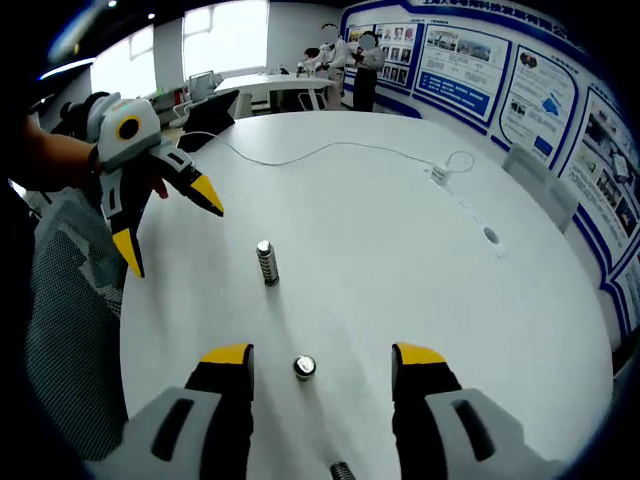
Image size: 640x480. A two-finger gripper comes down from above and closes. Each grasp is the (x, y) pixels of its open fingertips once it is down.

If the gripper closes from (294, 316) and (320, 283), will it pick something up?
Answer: No

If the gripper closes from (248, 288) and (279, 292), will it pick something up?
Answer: No

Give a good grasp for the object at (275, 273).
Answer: [[253, 259], [285, 270]]

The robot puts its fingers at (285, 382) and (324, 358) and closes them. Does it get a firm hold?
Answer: Yes

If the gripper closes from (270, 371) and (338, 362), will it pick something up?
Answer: Yes

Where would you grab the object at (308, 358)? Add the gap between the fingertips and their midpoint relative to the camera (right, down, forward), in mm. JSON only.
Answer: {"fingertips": [[281, 370], [327, 369]], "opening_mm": 36, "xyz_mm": [-15, 94, 140]}

